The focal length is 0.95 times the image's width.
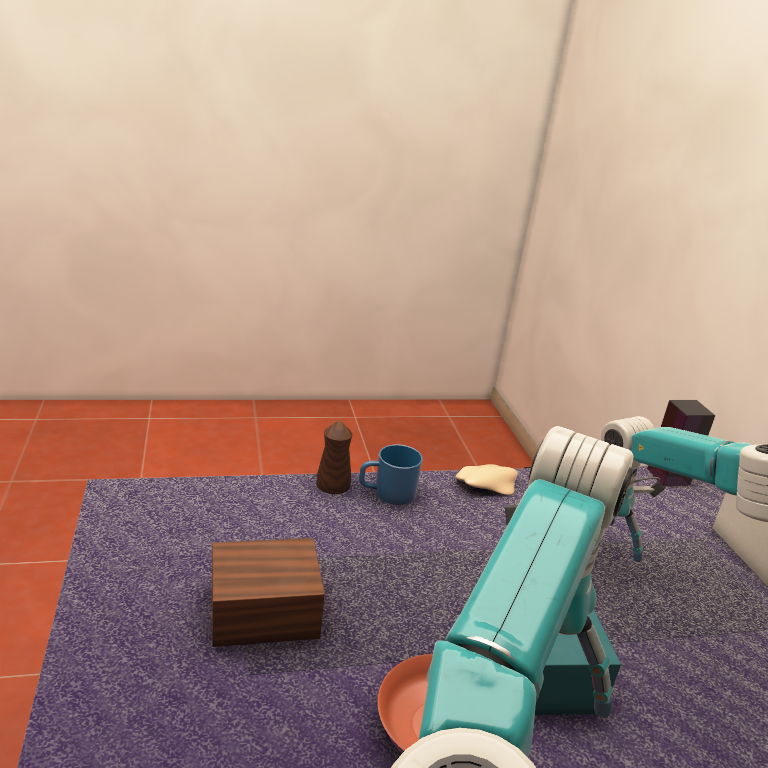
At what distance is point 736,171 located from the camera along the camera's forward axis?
1.776 meters

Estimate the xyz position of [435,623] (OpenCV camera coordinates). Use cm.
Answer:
(8.2, 38.1, 117.4)

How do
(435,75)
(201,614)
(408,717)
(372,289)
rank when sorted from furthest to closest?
(372,289), (435,75), (201,614), (408,717)

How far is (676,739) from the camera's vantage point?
102.9 cm

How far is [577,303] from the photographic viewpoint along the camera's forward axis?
8.317 ft

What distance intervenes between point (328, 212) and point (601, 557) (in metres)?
1.780

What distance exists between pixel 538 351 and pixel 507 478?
4.523 ft

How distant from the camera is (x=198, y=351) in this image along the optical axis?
2.887 m

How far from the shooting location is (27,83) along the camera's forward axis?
2348 mm

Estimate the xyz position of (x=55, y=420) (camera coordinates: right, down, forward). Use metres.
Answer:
(-1.214, 0.135, 2.725)

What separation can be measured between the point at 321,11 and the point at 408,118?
17.96 inches

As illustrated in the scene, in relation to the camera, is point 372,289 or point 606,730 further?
point 372,289

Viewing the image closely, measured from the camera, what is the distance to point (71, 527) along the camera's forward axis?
7.244 ft

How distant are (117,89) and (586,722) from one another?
2.299 m

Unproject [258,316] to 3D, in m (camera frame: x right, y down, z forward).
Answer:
(-0.489, -0.263, 2.872)

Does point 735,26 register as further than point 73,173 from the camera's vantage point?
No

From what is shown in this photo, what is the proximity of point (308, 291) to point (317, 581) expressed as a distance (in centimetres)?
189.5

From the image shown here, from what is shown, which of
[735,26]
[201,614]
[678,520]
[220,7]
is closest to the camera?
[201,614]

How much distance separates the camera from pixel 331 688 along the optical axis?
104.0cm

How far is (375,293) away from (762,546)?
6.075 ft

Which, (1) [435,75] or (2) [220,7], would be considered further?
(1) [435,75]

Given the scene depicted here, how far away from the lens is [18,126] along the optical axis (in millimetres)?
2398

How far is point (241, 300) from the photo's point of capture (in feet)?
9.276
